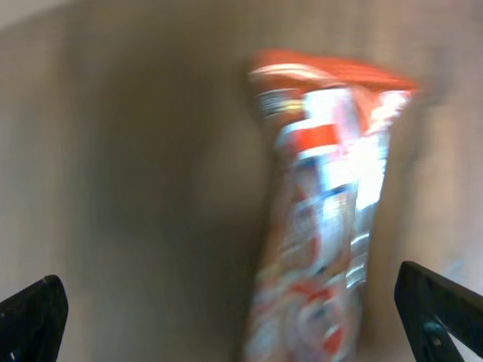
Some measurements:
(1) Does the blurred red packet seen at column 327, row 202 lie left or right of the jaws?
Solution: right
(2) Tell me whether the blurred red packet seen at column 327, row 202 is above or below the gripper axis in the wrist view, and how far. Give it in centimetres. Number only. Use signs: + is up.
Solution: 0.9
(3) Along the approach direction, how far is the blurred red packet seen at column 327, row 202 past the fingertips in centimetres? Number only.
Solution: 4.3
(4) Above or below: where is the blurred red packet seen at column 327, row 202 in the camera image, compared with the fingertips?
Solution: above
